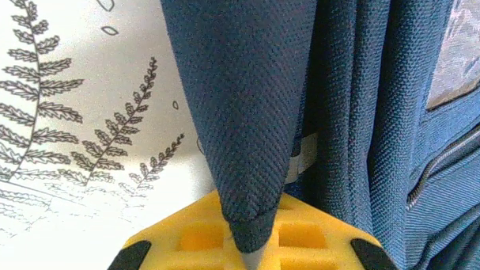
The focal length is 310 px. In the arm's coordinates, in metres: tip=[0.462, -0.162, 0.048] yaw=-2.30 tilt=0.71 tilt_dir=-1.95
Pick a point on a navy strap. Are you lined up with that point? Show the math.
Navy strap: at (234, 60)
Spot straight below the gripper: (202, 171)
Gap right in the picture ≈ -0.016 m (measured parallel to the ground, though from here the point appears right of the landing spot)
Gap up in the picture ≈ 0.046 m
Picture right, in the arm's axes = (cos(yaw), sin(yaw)) = (cos(-2.30), sin(-2.30)) = (-0.666, -0.746)
Picture up, in the arm's axes = (-sin(yaw), cos(yaw)) = (0.746, -0.666)
Move = gap right × picture right + gap up × picture up = -0.016 × (-0.666, -0.746) + 0.046 × (0.746, -0.666) = (0.045, -0.019) m
Target = tip + move = (0.462, -0.162) + (0.045, -0.019) = (0.507, -0.181) m
Distance to move = √(0.045² + (-0.019)²) = 0.049 m
Lined up (within 0.02 m)? 0.049 ≥ 0.02, so no
